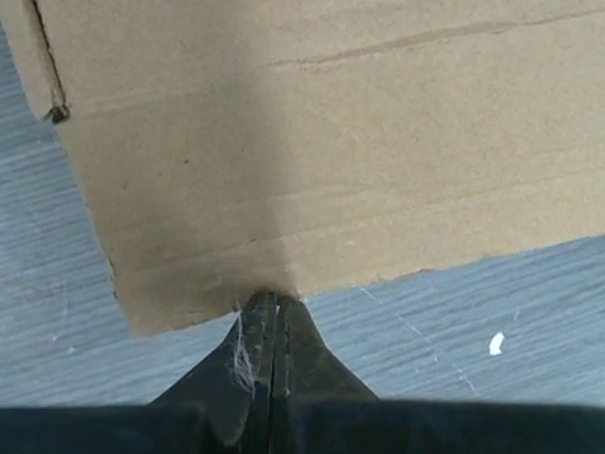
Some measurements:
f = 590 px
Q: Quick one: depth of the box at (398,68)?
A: roughly 13.1 centimeters
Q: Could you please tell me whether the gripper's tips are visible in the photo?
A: Yes, they are visible.
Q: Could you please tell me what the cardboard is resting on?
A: The cardboard is resting on a surface with a streaky, wood-grain look.
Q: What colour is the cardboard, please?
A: The cardboard is light brown.
